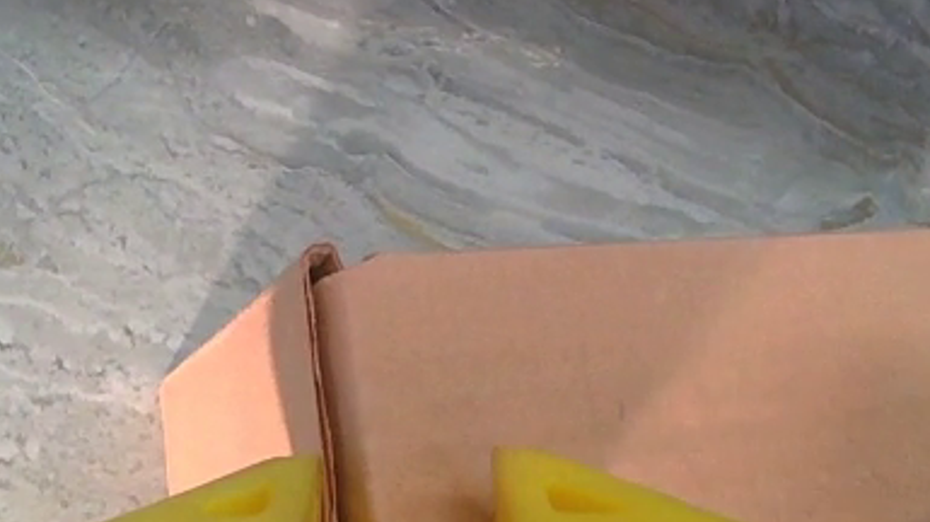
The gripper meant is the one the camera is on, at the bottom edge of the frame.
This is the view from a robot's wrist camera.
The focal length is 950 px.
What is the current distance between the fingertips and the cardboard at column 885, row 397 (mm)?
67 millimetres, roughly.
